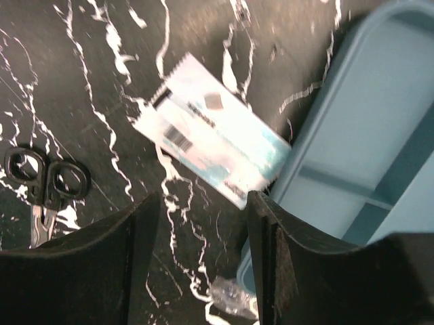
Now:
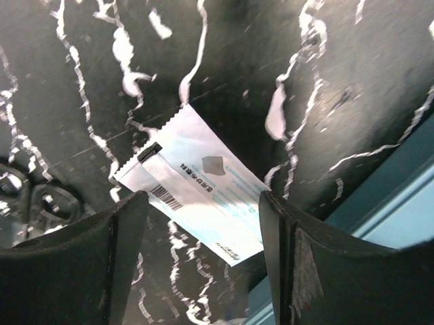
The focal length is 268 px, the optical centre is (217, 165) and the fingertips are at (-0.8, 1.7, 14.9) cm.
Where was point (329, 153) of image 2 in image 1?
[274, 96]
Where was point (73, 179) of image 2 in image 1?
[81, 154]
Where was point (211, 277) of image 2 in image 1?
[205, 239]
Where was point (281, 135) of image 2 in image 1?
[236, 88]
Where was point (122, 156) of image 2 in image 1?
[118, 127]
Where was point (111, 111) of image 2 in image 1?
[108, 90]
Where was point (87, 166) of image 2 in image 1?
[92, 140]
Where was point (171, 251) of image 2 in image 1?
[167, 215]
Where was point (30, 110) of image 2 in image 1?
[47, 99]
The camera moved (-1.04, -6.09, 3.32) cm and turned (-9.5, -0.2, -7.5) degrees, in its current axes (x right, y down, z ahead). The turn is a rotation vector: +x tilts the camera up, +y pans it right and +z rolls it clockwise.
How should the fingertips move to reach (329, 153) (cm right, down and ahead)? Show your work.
In image 1: (274, 96)
Lens distortion: small
Without the rotation = (274, 96) rotated by (9.5, 0.2, 7.5) degrees = (290, 55)
Disparity in y = 55 - 153 = -98 px
Pixels from centre = 55 - 165 = -110 px
Depth = (focal length * move down - pixels from centre * move ahead) / disparity = (268 * (-6.09) - (-110) * 3.32) / (-98) = (-1632.12 - (-365.2)) / (-98) = -1266.92 / (-98) = 12.9 cm
Right of the camera = (x - centre x) * depth / focal length = (329 - 217) * 12.9 / 268 = 5.4 cm
Down from the camera = (y - centre y) * depth / focal length = (153 - 165) * 12.9 / 268 = -0.6 cm
From the fingertips = (right, down, depth) - fingertips = (5.4, -0.6, 12.9) - (-0.8, 1.7, 14.9) = (6.2, -2.3, -2.0) cm
Between the fingers? no
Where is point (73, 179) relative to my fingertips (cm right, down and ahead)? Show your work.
In image 1: (81, 154)
Lens distortion: small
Without the rotation = (81, 154) rotated by (9.5, 0.2, 7.5) degrees = (84, 91)
Disparity in y = 91 - 179 = -88 px
Pixels from centre = 91 - 165 = -74 px
Depth = (focal length * move down - pixels from centre * move ahead) / disparity = (268 * (-6.09) - (-74) * 3.32) / (-88) = (-1632.12 - (-245.68)) / (-88) = -1386.44 / (-88) = 15.8 cm
Right of the camera = (x - centre x) * depth / focal length = (73 - 217) * 15.8 / 268 = -8.5 cm
Down from the camera = (y - centre y) * depth / focal length = (179 - 165) * 15.8 / 268 = 0.8 cm
From the fingertips = (right, down, depth) - fingertips = (-8.5, 0.8, 15.8) - (-0.8, 1.7, 14.9) = (-7.7, -0.9, 0.9) cm
Between the fingers? no
